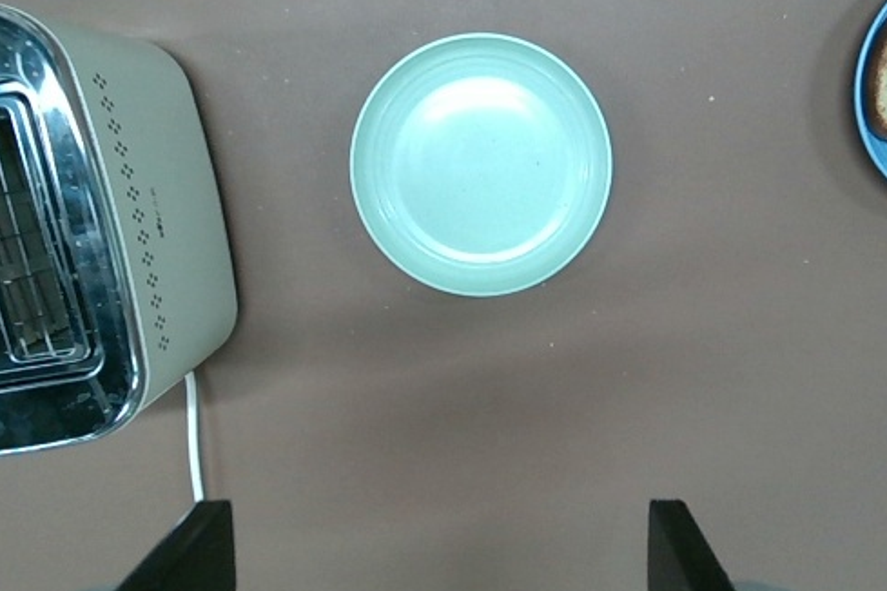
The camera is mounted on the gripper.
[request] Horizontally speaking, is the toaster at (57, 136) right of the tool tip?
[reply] No.
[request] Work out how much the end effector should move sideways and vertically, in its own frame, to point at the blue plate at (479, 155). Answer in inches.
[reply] 0.1 to the right, 4.0 up
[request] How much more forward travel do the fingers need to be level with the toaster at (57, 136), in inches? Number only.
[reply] 8.6
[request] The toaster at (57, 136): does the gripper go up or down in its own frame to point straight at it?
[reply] up
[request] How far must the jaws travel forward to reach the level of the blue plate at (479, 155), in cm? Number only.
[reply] 39.8
